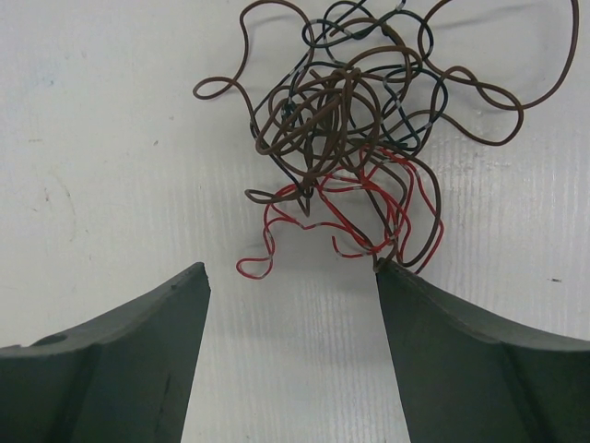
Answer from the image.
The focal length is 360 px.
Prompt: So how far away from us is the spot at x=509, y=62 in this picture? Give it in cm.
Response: Maybe 15.4 centimeters.

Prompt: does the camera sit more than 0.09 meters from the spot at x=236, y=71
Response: Yes.

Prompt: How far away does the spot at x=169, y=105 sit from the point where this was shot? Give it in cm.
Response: It's 19.6 centimeters away.

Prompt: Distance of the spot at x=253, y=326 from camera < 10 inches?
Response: Yes.

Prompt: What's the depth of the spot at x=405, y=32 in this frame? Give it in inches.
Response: Estimated at 6.4 inches.

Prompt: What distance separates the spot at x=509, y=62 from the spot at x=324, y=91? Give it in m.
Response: About 0.081 meters, straight-line.

